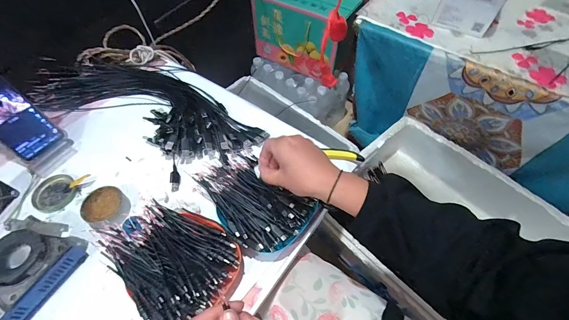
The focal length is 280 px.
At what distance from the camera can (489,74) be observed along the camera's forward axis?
0.607 metres

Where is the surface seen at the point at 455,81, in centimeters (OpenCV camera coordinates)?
(39.5, -18.2, 65.6)

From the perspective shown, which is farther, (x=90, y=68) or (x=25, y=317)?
(x=90, y=68)

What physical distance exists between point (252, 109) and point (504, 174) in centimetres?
67.0

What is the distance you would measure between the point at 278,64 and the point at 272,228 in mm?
822

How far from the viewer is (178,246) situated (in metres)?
0.390

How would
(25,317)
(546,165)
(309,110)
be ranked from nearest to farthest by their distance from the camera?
(25,317), (546,165), (309,110)

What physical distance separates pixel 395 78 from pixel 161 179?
629 mm

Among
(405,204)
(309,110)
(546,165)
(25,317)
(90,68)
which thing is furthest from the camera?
(309,110)

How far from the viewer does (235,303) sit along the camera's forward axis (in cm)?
26.0

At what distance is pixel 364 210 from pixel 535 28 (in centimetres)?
69.6

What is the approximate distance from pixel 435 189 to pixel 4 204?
1029 millimetres

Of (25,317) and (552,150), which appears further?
(552,150)

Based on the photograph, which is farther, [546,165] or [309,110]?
[309,110]

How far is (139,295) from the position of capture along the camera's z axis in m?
0.353

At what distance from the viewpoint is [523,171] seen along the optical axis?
0.725 metres

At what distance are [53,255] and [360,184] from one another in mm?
421

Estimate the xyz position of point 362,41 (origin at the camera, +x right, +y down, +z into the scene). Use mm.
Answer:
(195, -297, 713)

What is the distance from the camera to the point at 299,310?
1.384 ft

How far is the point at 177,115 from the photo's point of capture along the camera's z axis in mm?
519

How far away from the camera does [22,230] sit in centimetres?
39.3

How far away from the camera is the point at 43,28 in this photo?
1.879 feet

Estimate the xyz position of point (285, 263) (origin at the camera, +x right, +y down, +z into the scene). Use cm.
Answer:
(0.2, 15.3, 41.9)
